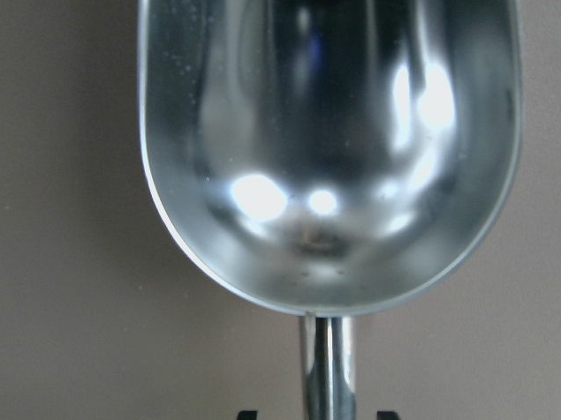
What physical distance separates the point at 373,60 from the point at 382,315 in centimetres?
10.3

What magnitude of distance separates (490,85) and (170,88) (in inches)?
4.04

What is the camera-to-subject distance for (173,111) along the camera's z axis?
132mm

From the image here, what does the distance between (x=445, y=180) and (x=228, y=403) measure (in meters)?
0.145

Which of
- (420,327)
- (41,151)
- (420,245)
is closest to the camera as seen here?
(420,245)

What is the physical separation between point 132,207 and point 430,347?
0.454 feet

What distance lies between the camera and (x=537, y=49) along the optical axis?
5.12 inches

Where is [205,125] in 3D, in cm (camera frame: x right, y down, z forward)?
(-2.5, -2.8, 13.3)

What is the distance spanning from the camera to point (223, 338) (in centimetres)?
18.2

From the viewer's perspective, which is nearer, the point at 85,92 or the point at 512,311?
the point at 85,92

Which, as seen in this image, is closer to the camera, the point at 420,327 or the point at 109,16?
the point at 109,16

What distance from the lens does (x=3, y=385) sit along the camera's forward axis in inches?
7.95

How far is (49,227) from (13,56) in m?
0.065

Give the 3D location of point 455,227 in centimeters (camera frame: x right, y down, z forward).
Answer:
(5.5, 0.5, 12.9)

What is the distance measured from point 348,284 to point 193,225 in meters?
0.052

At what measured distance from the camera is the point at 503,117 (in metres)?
0.131

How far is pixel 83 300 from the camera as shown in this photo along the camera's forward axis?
0.179 meters

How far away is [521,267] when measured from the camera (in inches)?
6.32

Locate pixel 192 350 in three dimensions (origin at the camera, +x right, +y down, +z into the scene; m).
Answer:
(-0.040, 0.064, 0.186)

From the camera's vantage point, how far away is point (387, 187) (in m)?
0.133

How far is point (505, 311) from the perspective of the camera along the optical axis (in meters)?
0.169

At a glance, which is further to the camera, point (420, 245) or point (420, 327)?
point (420, 327)

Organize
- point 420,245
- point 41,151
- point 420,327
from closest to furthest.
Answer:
point 420,245 < point 41,151 < point 420,327
